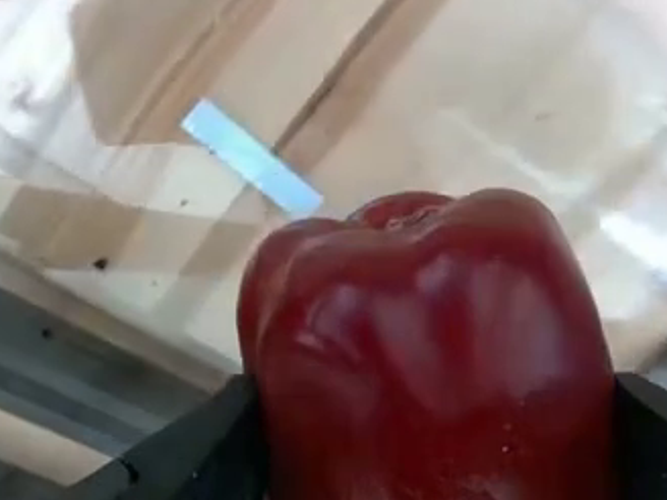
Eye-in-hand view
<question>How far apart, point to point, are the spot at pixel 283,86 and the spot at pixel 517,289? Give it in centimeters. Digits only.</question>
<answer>10.2</answer>
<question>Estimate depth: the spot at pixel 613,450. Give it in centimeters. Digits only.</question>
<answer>9.6</answer>
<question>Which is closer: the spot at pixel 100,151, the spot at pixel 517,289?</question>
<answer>spot at pixel 517,289</answer>
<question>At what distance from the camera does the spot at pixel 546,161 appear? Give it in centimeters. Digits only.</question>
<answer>18.6</answer>
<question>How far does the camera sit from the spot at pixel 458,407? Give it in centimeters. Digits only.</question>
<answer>8.4</answer>
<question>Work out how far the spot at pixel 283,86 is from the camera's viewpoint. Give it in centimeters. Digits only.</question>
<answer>16.9</answer>
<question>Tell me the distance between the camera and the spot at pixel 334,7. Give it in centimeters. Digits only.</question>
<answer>16.3</answer>
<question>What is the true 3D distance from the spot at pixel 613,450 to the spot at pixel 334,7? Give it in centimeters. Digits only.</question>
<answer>11.9</answer>
